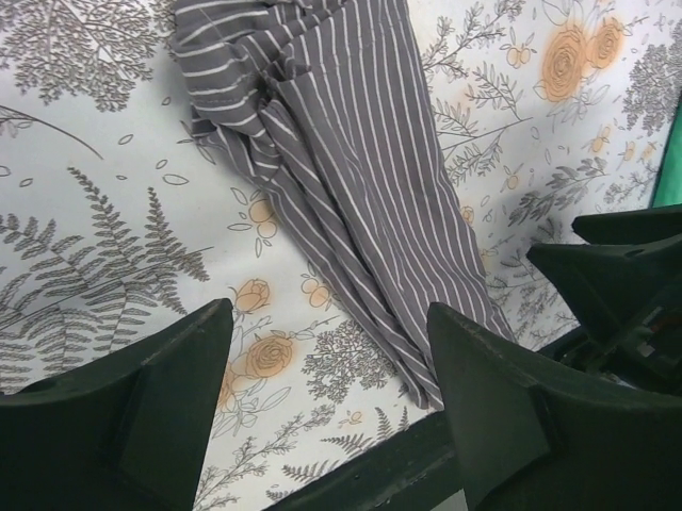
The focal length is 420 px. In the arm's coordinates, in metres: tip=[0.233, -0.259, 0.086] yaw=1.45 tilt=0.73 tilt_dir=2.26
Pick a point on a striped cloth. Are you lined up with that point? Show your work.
Striped cloth: at (309, 87)
Going straight down, the gripper lands at: (257, 253)
Offset right in the picture ≈ 0.016 m
Offset up in the picture ≈ 0.074 m
Picture right, in the arm's axes = (cos(yaw), sin(yaw)) = (cos(1.45), sin(1.45)) = (0.121, 0.993)
Picture up, in the arm's axes = (-sin(yaw), cos(yaw)) = (-0.993, 0.121)
Move = offset right × picture right + offset up × picture up = 0.016 × (0.121, 0.993) + 0.074 × (-0.993, 0.121) = (-0.072, 0.025) m
New position = tip + move = (0.233, -0.259) + (-0.072, 0.025) = (0.161, -0.234) m
Length of the move = √((-0.072)² + 0.025²) = 0.076 m
Lined up (within 0.02 m)? 0.076 ≥ 0.02, so no
